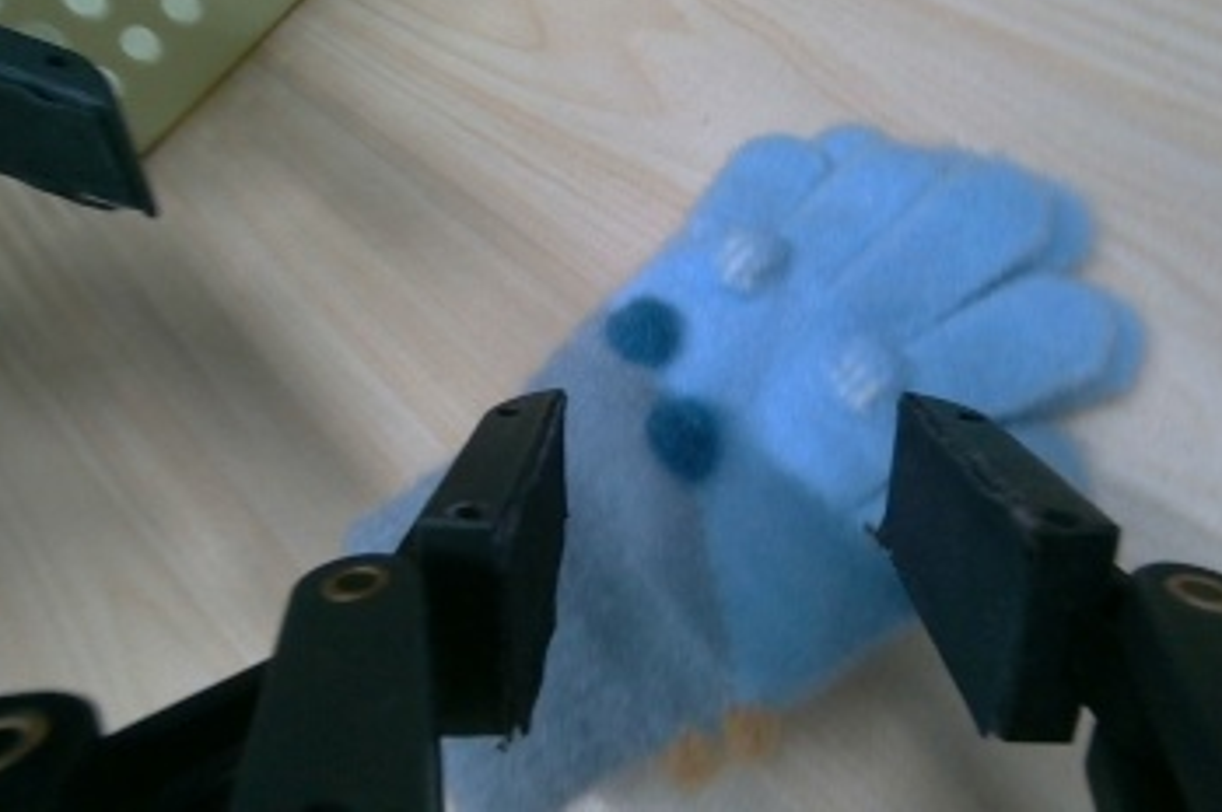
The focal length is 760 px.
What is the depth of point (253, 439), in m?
0.18
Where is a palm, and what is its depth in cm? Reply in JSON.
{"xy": [733, 530], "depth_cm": 12.4}
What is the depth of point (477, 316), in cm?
17.3
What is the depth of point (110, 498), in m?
0.19
